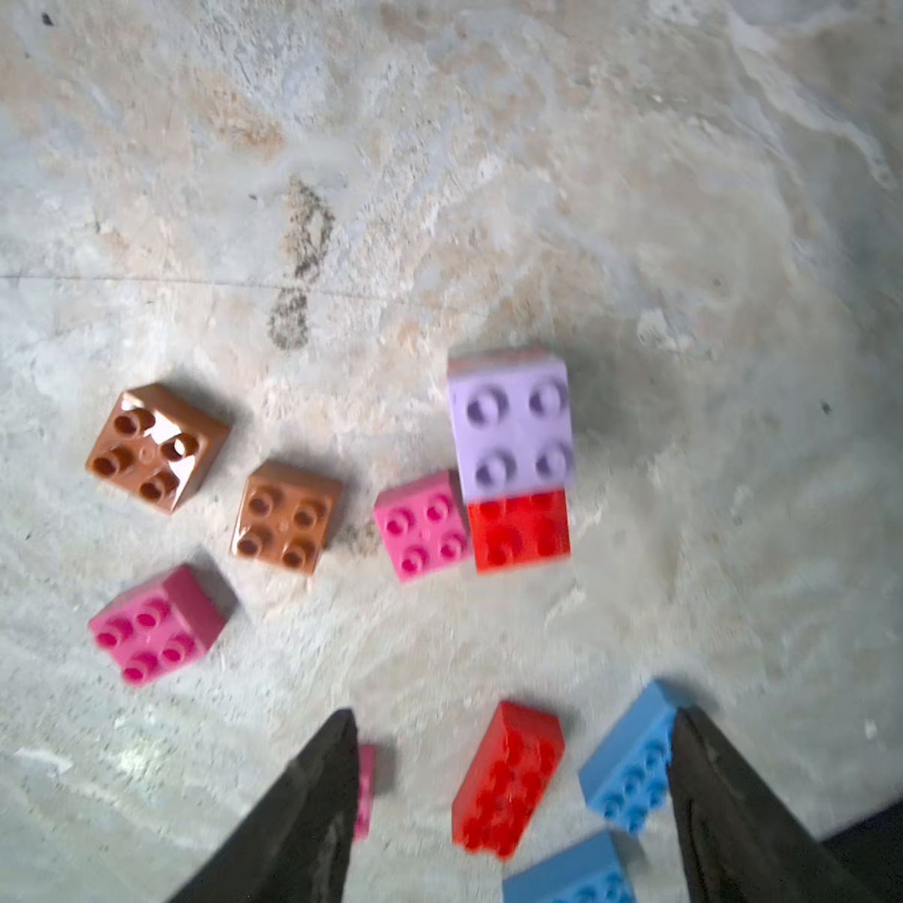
Prompt: Tell me, which is farther from the gripper's fingertips: the lilac lego brick at 505,387 or the small pink brick at 159,625?
Response: The small pink brick.

Prompt: If the small pink brick at 159,625 marks the destination, how far should the blue brick at 580,876 travel left/right, up/down and forward/back as the camera sees it? (in m)
Response: 0.167 m left; 0.144 m up; 0.071 m back.

